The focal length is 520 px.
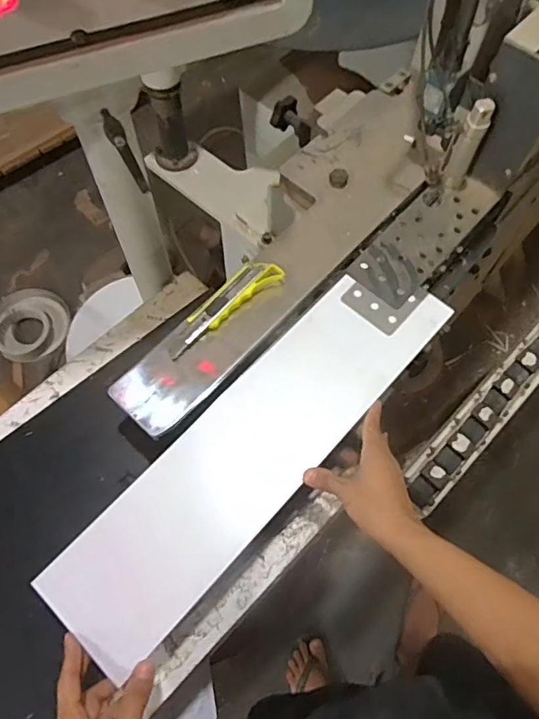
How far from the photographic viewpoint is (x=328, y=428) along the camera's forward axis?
61.8 centimetres

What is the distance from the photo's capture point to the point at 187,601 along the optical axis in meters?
0.542

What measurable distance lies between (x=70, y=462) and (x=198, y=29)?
515 millimetres

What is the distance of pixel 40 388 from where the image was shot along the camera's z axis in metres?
0.725

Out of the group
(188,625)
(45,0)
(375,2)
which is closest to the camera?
(45,0)

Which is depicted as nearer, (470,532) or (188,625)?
(188,625)

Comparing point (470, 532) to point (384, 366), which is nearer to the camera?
point (384, 366)

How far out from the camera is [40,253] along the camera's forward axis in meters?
1.794

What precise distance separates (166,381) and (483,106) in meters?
0.476

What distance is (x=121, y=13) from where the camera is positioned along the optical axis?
0.415 m

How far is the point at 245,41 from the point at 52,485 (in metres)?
0.550

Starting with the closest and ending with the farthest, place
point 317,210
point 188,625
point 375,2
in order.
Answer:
point 188,625, point 317,210, point 375,2

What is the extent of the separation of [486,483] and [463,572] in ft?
3.576

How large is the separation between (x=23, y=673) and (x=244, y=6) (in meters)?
0.709

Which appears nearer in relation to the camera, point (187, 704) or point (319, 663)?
point (187, 704)

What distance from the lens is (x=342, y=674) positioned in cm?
128.9

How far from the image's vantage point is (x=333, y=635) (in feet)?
4.351

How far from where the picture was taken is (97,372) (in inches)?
28.83

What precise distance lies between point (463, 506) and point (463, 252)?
0.940m

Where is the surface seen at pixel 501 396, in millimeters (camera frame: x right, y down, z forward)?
(284, 45, 638)

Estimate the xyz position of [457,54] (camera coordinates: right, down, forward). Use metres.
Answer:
(0.220, -0.359, 0.613)

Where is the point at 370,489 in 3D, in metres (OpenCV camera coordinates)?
(0.102, 0.132, 0.526)

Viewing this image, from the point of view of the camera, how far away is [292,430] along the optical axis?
618 millimetres
